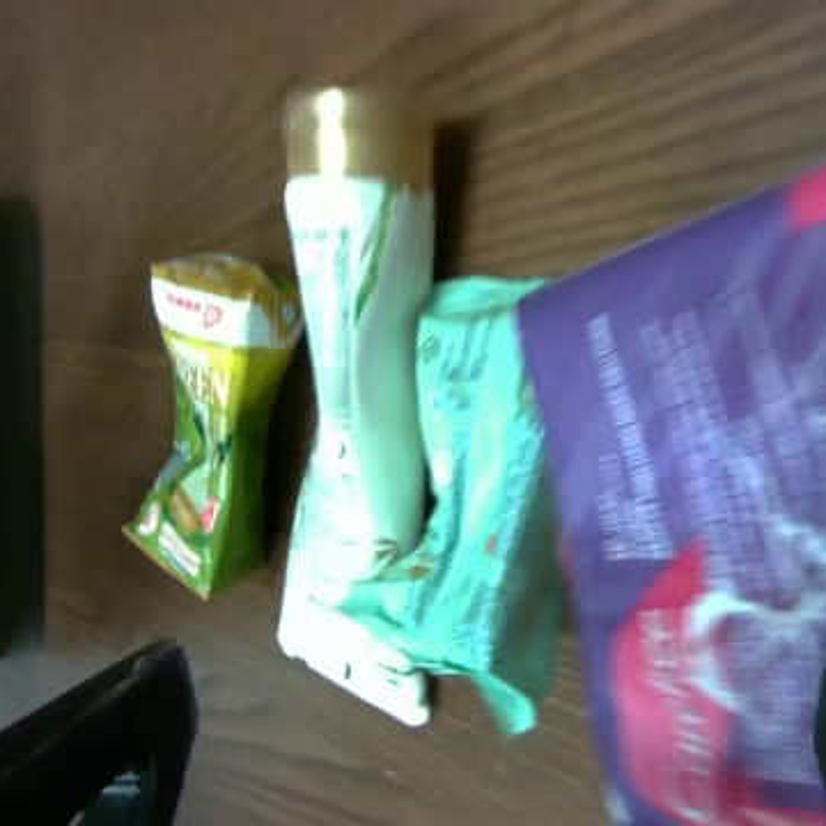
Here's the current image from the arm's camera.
### Give the horizontal offset in the image from the fingertips to the green packet seen at (228, 317).
Left 10.1cm.

### fingertips to the green packet seen at (228, 317), forward component along the approach axis only?
About 18.9cm.

